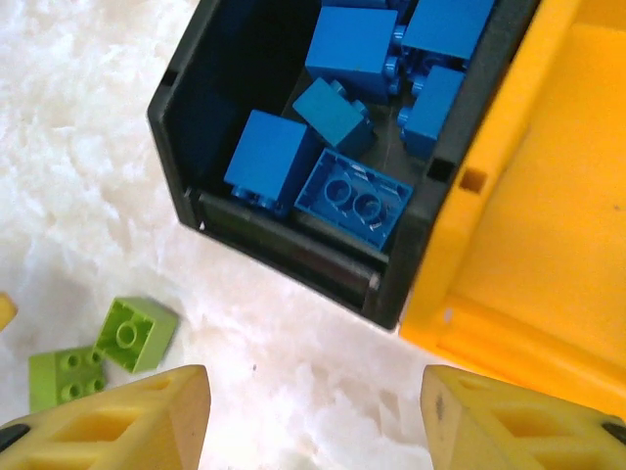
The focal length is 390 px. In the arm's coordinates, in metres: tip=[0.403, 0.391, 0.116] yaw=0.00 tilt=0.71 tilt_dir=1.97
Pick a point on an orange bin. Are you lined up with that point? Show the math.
Orange bin: pixel (518, 299)
Spot straight below the gripper: (380, 348)
Error right in the image ≈ 0.063 m
Error up in the image ≈ 0.023 m
Image right, in the arm's axes = (cos(yaw), sin(yaw)) = (cos(0.00), sin(0.00)) = (1.000, 0.000)
Image up, in the arm's axes = (-sin(yaw), cos(yaw)) = (0.000, 1.000)
Move = error right * image right + error up * image up = 0.063 * (1.000, 0.000) + 0.023 * (0.000, 1.000) = (0.063, 0.023) m
New position = tip + move = (0.403, 0.391) + (0.063, 0.023) = (0.466, 0.414) m
Distance to move = sqrt(0.063^2 + 0.023^2) = 0.067 m
Lined up (within 0.02 m)? 0.067 >= 0.02, so no
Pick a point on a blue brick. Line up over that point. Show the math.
Blue brick: pixel (344, 193)
Spot straight below the gripper: (380, 348)
Error right in the image ≈ -0.011 m
Error up in the image ≈ 0.074 m
Image right, in the arm's axes = (cos(yaw), sin(yaw)) = (cos(0.00), sin(0.00)) = (1.000, 0.000)
Image up, in the arm's axes = (-sin(yaw), cos(yaw)) = (0.000, 1.000)
Move = error right * image right + error up * image up = -0.011 * (1.000, 0.000) + 0.074 * (0.000, 1.000) = (-0.011, 0.074) m
New position = tip + move = (0.403, 0.391) + (-0.011, 0.074) = (0.392, 0.465) m
Distance to move = sqrt((-0.011)^2 + 0.074^2) = 0.075 m
Lined up before moving (within 0.02 m)? 0.075 >= 0.02, so no
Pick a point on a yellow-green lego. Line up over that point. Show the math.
Yellow-green lego: pixel (64, 376)
Spot straight below the gripper: (380, 348)
Error right in the image ≈ -0.170 m
Error up in the image ≈ -0.017 m
Image right, in the arm's axes = (cos(yaw), sin(yaw)) = (cos(0.00), sin(0.00)) = (1.000, 0.000)
Image up, in the arm's axes = (-sin(yaw), cos(yaw)) = (0.000, 1.000)
Move = error right * image right + error up * image up = -0.170 * (1.000, 0.000) + (-0.017) * (0.000, 1.000) = (-0.170, -0.017) m
New position = tip + move = (0.403, 0.391) + (-0.170, -0.017) = (0.233, 0.374) m
Distance to move = sqrt((-0.170)^2 + (-0.017)^2) = 0.171 m
Lined up before moving (within 0.02 m)? 0.171 >= 0.02, so no
